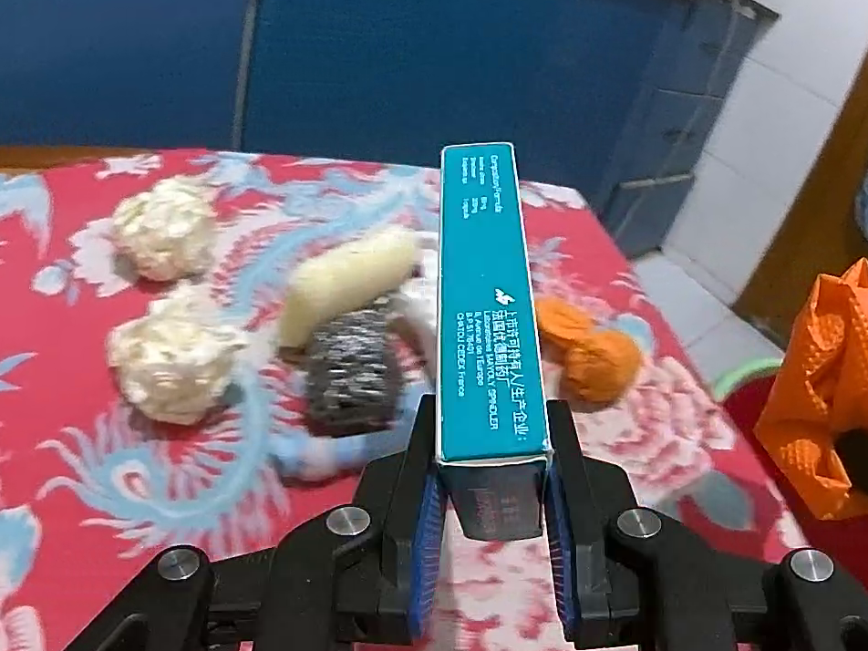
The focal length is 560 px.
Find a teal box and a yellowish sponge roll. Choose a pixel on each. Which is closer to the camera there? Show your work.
Teal box: pixel (490, 377), depth ≈ 9.7 cm
Yellowish sponge roll: pixel (353, 274), depth ≈ 24.7 cm
Compare the depths: 9.7 < 24.7
Answer: teal box
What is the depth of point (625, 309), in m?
0.37
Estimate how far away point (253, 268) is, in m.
0.30
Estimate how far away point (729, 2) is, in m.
1.08
